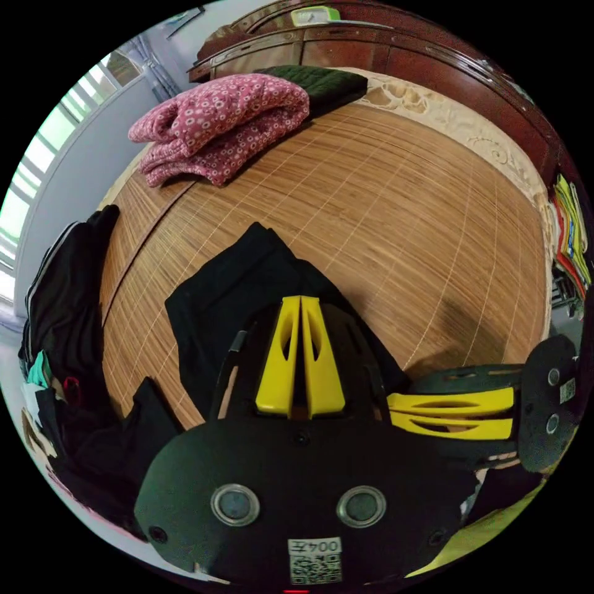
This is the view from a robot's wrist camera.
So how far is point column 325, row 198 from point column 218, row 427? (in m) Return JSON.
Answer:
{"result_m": 0.30}
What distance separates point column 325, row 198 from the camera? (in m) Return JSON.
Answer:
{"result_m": 0.25}
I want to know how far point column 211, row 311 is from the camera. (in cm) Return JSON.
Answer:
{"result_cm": 23}
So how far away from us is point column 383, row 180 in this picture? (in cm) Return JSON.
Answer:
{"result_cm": 24}
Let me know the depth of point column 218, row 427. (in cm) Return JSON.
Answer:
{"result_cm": 5}
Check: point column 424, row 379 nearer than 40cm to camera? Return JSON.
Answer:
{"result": true}
